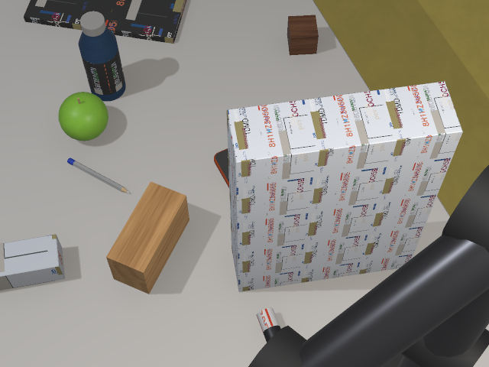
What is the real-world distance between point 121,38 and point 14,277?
0.397 metres

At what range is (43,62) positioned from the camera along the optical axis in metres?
1.164

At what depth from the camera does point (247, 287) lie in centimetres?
98.0

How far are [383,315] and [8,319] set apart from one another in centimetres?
53.6

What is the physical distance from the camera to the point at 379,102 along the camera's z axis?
0.765 meters

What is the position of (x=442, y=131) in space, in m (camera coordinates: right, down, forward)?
(0.180, -0.047, 0.748)

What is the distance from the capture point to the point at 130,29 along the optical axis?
1180 mm

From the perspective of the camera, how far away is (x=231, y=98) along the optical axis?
1.132 metres

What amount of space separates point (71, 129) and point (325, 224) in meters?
0.378

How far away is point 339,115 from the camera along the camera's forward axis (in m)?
0.757

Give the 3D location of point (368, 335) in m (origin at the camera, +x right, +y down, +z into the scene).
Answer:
(0.090, 0.110, 0.600)

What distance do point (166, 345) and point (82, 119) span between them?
30.8 centimetres

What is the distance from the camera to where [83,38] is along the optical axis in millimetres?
1039

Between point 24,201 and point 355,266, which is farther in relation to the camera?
point 24,201

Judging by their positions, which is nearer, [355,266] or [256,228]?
[256,228]

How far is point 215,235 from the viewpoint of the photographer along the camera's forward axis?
3.365 ft

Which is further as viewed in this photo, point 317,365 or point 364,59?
point 364,59
